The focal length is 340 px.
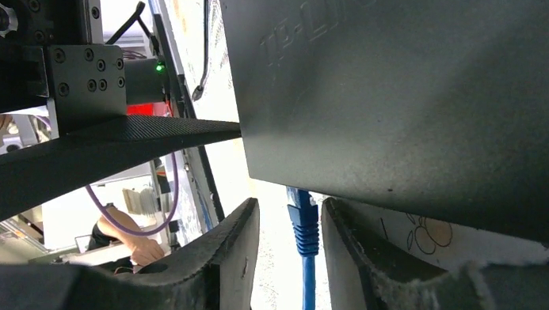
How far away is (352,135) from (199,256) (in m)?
0.05

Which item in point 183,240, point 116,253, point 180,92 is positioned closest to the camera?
point 180,92

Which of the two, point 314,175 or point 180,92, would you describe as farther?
point 180,92

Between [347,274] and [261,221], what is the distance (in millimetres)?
168

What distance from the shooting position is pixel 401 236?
4.33 inches

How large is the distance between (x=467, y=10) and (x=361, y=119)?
0.112 feet

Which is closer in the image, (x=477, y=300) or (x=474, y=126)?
(x=477, y=300)

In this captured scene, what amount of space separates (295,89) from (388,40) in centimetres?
4.3

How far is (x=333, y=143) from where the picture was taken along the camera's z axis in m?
0.10

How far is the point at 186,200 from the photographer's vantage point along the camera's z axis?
610 millimetres

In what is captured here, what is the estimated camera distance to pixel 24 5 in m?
0.15

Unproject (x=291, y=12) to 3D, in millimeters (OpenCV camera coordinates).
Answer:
(5, -42, 102)

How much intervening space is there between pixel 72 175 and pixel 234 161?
14.7 cm

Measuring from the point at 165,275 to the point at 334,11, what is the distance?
0.228 ft

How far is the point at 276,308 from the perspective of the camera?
25.3 cm

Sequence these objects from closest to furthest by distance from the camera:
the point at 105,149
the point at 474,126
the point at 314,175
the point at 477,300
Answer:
1. the point at 477,300
2. the point at 474,126
3. the point at 314,175
4. the point at 105,149

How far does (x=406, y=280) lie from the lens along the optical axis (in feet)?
0.13

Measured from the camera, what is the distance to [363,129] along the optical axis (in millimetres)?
82

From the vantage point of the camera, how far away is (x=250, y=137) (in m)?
0.16

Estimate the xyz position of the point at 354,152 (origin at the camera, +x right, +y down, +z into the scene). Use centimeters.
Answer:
(2.1, -0.1, 8.7)

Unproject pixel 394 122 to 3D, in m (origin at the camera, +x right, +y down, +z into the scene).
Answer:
(0.025, -0.007, 0.072)

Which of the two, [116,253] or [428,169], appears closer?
[428,169]

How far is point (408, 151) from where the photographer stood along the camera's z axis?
6.9 cm
